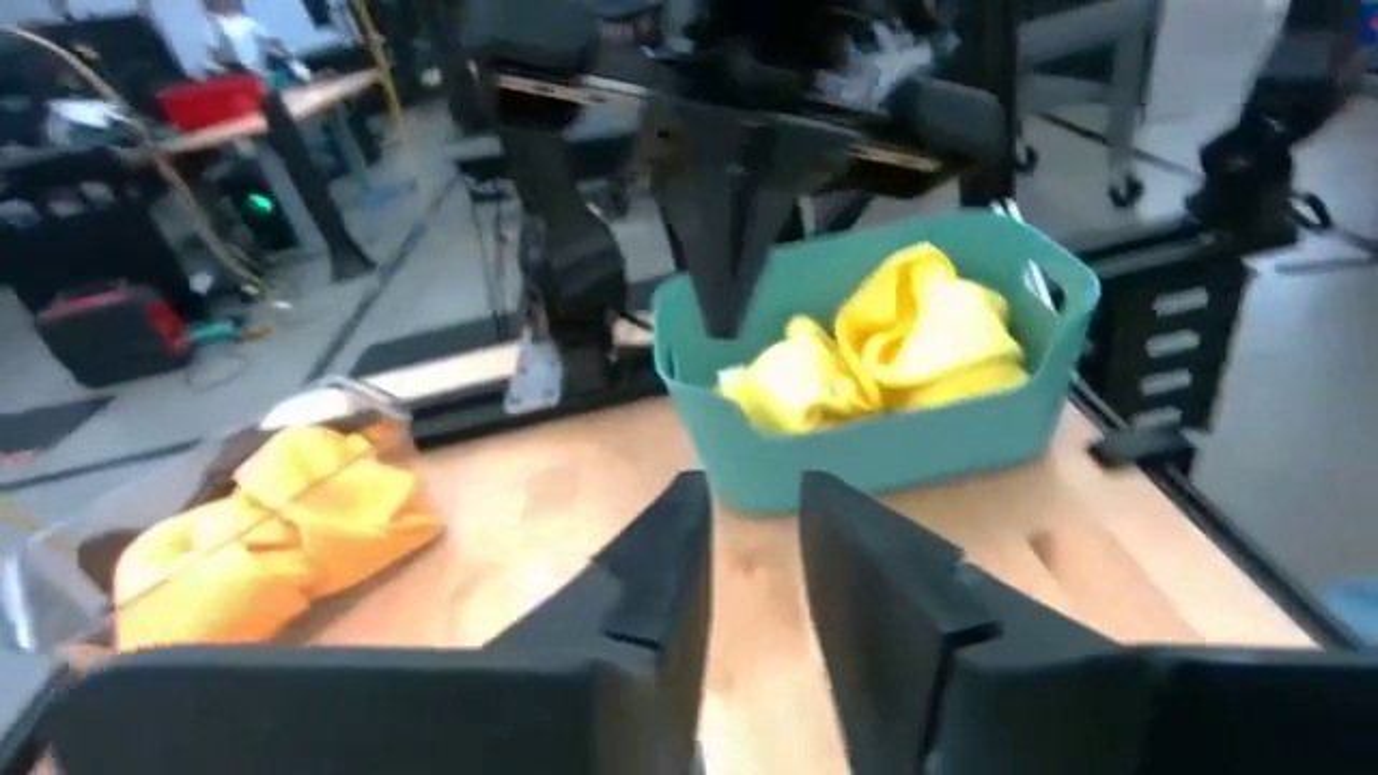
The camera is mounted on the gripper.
Drag the cloth at (328, 515) horizontally toward the nearest side edge of the frame. Which of its sides is at the back, right or left?
A) left
B) right
B)
If this image were displayed normally, would the cloth at (328, 515) show up on the left or right half?
A) right
B) left
B)
